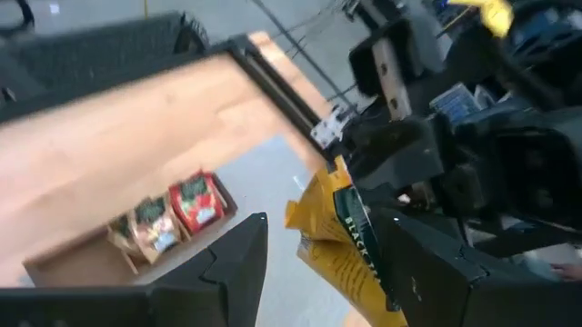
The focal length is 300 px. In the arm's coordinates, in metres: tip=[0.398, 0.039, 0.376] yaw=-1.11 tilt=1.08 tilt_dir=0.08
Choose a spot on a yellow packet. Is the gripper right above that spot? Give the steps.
Yellow packet: pixel (332, 258)
Spot straight below the gripper: (320, 217)
Offset right in the picture: about 0.011 m
Offset up in the picture: about -0.011 m
Picture right, in the arm's axes = (cos(yaw), sin(yaw)) = (cos(-1.11), sin(-1.11)) = (0.445, -0.896)
Picture up, in the arm's axes = (-sin(yaw), cos(yaw)) = (0.896, 0.445)
Move = offset right * picture right + offset up * picture up = 0.011 * (0.445, -0.896) + (-0.011) * (0.896, 0.445) = (-0.005, -0.015) m
Target = tip + move = (0.398, 0.039) + (-0.005, -0.015) = (0.393, 0.024) m
Distance to move = sqrt((-0.005)^2 + (-0.015)^2) = 0.016 m
Lined up (within 0.02 m)? 0.016 < 0.02, so yes
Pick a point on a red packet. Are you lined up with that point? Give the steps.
Red packet: pixel (195, 196)
Spot straight below the gripper: (320, 217)
Offset right in the picture: about 0.029 m (measured parallel to the ground, though from here the point appears left of the landing spot)
Offset up in the picture: about 0.162 m
Picture right, in the arm's axes = (cos(yaw), sin(yaw)) = (cos(-1.11), sin(-1.11)) = (0.445, -0.896)
Picture up, in the arm's axes = (-sin(yaw), cos(yaw)) = (0.896, 0.445)
Move = offset right * picture right + offset up * picture up = 0.029 * (0.445, -0.896) + 0.162 * (0.896, 0.445) = (0.158, 0.046) m
Target = tip + move = (0.398, 0.039) + (0.158, 0.046) = (0.556, 0.085) m
Distance to move = sqrt(0.158^2 + 0.046^2) = 0.165 m
Lined up (within 0.02 m)? 0.165 >= 0.02, so no
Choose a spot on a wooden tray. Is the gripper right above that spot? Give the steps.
Wooden tray: pixel (85, 262)
Spot straight below the gripper: (320, 217)
Offset right in the picture: about -0.070 m
Offset up in the picture: about 0.061 m (measured parallel to the ground, though from here the point appears below the landing spot)
Picture right, in the arm's axes = (cos(yaw), sin(yaw)) = (cos(-1.11), sin(-1.11)) = (0.445, -0.896)
Picture up, in the arm's axes = (-sin(yaw), cos(yaw)) = (0.896, 0.445)
Move = offset right * picture right + offset up * picture up = -0.070 * (0.445, -0.896) + 0.061 * (0.896, 0.445) = (0.024, 0.090) m
Target = tip + move = (0.398, 0.039) + (0.024, 0.090) = (0.422, 0.129) m
Distance to move = sqrt(0.024^2 + 0.090^2) = 0.093 m
Lined up (within 0.02 m)? 0.093 >= 0.02, so no
